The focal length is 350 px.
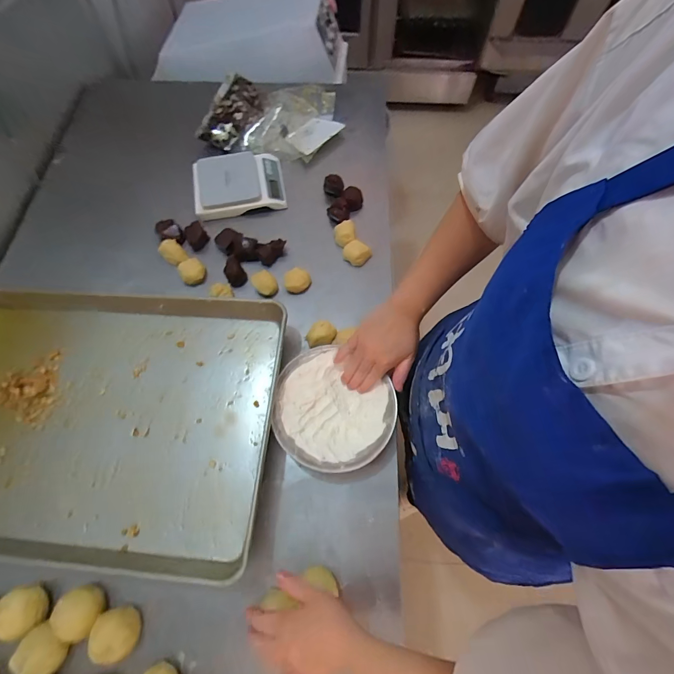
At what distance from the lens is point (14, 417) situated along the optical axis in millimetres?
569

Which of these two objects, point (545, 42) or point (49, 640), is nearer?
point (49, 640)

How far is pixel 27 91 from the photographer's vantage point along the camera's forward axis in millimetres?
716

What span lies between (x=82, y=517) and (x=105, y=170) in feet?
2.62

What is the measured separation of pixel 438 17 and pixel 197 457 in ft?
6.66

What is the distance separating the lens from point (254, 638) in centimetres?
42.3

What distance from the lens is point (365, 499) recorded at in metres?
0.53

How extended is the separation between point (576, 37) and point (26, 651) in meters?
2.63

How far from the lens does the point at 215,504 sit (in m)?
0.50

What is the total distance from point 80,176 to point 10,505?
0.73 m

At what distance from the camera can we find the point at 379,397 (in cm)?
54.9

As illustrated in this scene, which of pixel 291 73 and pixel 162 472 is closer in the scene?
pixel 162 472

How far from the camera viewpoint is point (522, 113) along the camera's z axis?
0.32 m

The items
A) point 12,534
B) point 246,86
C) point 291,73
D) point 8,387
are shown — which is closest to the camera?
point 12,534

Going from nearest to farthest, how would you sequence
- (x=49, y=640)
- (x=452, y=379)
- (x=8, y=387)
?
(x=452, y=379), (x=49, y=640), (x=8, y=387)

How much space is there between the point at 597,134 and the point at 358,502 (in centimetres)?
50.8

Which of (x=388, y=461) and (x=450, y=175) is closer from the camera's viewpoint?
(x=388, y=461)

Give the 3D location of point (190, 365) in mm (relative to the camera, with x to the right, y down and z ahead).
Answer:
(-249, 48, 586)

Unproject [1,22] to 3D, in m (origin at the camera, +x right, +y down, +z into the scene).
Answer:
(-0.622, -0.583, 0.641)

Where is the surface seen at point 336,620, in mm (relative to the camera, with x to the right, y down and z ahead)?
(-1, 310, 379)

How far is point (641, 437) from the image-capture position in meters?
0.16

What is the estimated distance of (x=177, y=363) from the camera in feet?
1.93

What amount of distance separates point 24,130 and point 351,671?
110.5cm
